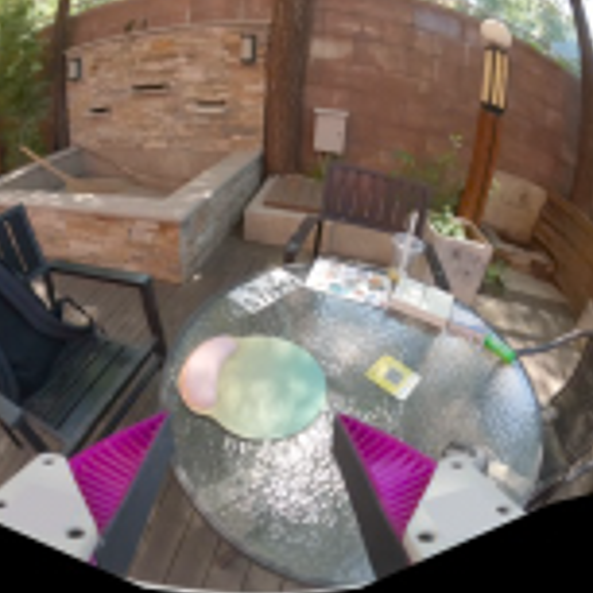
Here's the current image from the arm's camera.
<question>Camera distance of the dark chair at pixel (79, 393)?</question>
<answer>79 cm</answer>
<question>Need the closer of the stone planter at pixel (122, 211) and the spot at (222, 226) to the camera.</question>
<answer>the stone planter at pixel (122, 211)</answer>
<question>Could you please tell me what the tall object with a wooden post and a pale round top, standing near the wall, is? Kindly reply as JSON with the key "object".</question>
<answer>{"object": "lamp post"}</answer>
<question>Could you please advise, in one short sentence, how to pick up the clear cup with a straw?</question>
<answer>Grip it gently around its sides and keep it upright so that nothing spills.</answer>
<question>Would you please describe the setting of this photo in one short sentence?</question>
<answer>It is an outdoor patio with wooden decking, enclosed by a block wall and trees.</answer>
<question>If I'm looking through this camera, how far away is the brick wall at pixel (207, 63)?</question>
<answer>270 cm</answer>
